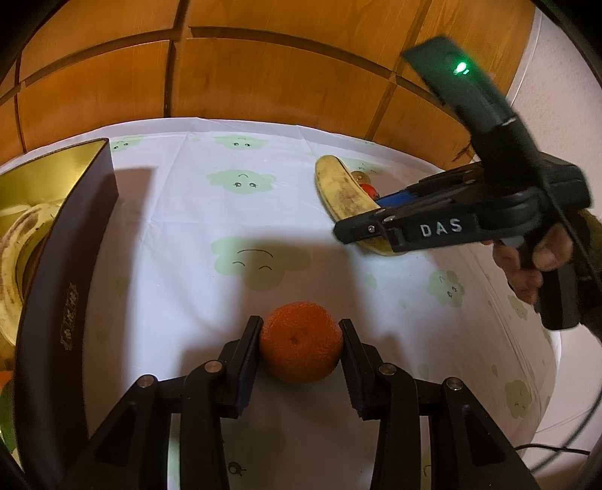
Give me the width of the orange at (300,337), please. Roughly is fine. Don't use digits.
=> Four centimetres
depth from camera for the cloth at (205,191)
Roughly is fine. Don't use digits.
=> Nineteen centimetres
Please tell me the depth of the orange at (300,337) as seen from the camera. Roughly is fine. Don't use digits.
=> Nine centimetres
